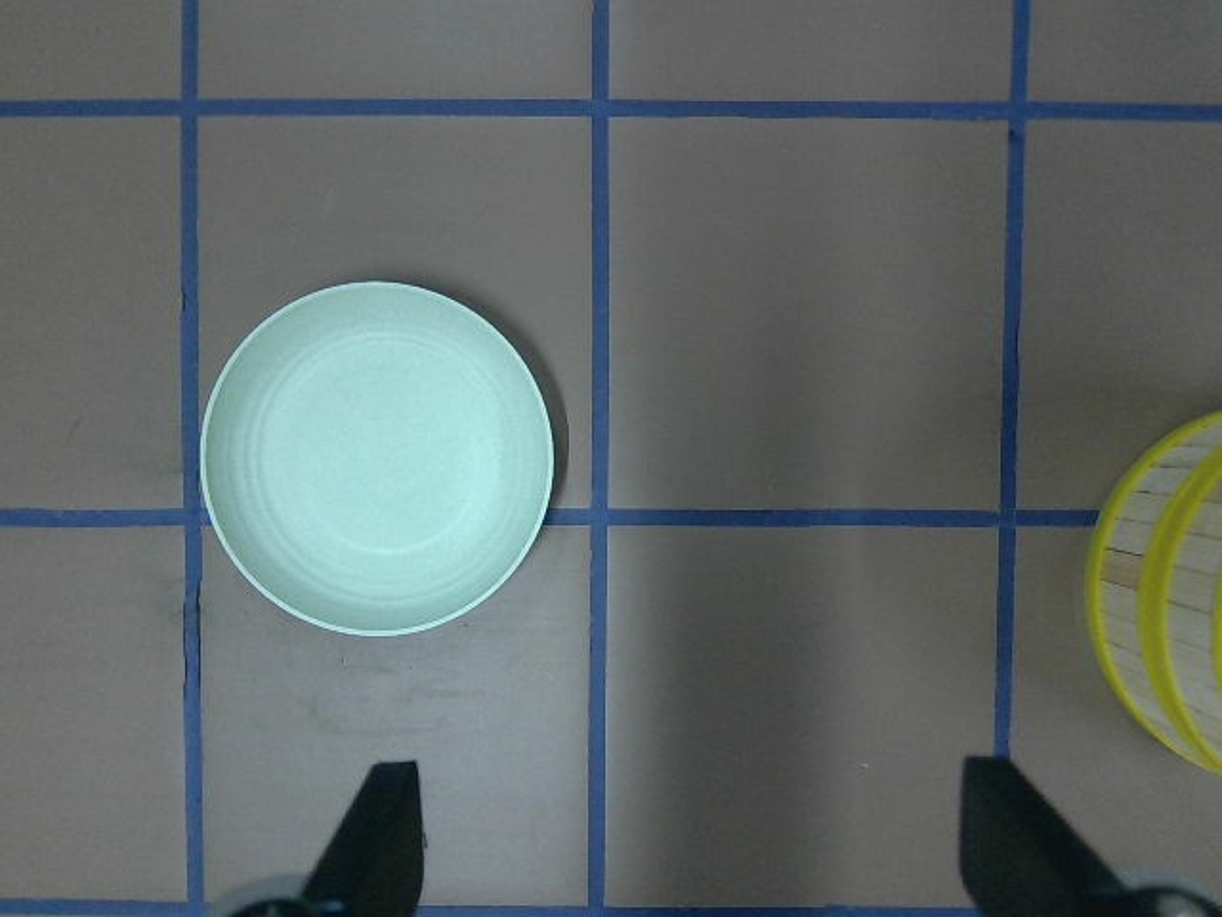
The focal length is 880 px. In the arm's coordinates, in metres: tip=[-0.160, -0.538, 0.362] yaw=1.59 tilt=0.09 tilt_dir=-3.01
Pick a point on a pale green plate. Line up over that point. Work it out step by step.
Pale green plate: pixel (375, 447)
Spot straight below the gripper: (644, 546)
Error right in the image ≈ -0.159 m
Error up in the image ≈ 0.061 m
Image right, in the arm's axes = (cos(yaw), sin(yaw)) = (cos(1.59), sin(1.59)) = (-0.019, 1.000)
Image up, in the arm's axes = (-sin(yaw), cos(yaw)) = (-1.000, -0.019)
Move = error right × image right + error up × image up = -0.159 × (-0.019, 1.000) + 0.061 × (-1.000, -0.019) = (-0.058, -0.160) m
New position = tip + move = (-0.160, -0.538) + (-0.058, -0.160) = (-0.218, -0.698) m
Length of the move = √((-0.058)² + (-0.160)²) = 0.170 m
Lined up already (within 0.02 m)? 0.170 ≥ 0.02, so no
